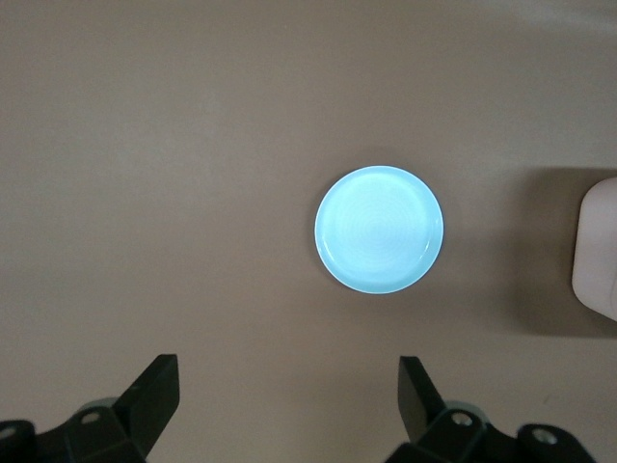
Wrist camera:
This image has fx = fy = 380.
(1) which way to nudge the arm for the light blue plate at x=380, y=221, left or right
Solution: right
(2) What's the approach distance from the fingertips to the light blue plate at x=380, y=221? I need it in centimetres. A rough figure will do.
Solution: 39
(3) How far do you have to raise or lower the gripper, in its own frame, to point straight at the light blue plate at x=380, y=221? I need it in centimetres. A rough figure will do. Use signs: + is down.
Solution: -5
